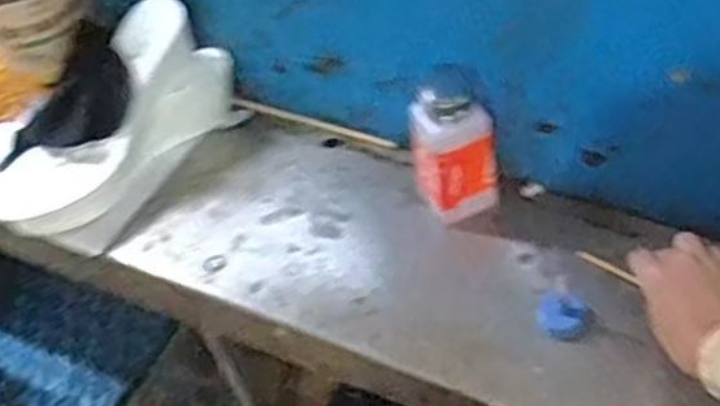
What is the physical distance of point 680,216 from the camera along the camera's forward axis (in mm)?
692

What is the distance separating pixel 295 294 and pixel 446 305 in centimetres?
12.5

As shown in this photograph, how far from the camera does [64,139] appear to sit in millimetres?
774

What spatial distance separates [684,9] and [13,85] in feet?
2.198

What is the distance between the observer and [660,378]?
2.004ft

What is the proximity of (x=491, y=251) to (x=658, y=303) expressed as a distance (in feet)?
0.529

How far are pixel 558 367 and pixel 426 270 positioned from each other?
0.135 m

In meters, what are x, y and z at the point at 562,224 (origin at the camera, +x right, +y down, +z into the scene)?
(0.174, 0.019, 0.726)

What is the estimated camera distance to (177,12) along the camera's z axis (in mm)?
766

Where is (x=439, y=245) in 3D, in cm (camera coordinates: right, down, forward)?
(6.8, 3.5, 71.9)

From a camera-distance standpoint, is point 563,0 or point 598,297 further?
point 598,297

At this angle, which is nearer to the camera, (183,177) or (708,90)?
(708,90)

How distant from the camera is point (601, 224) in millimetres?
716

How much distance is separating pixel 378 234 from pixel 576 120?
19.3cm

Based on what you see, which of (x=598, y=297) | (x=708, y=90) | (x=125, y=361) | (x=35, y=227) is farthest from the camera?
(x=125, y=361)

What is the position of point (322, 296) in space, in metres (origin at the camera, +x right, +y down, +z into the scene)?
(-0.028, 0.075, 0.711)

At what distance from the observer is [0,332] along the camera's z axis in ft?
3.503

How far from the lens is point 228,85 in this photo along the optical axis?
0.825 metres

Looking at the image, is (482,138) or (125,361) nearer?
(482,138)

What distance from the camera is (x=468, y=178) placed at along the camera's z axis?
27.50 inches

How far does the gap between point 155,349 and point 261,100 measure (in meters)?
0.350

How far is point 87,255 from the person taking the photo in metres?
0.778

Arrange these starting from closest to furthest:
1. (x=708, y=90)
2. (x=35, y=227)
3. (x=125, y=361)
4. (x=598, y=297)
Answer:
(x=708, y=90), (x=598, y=297), (x=35, y=227), (x=125, y=361)
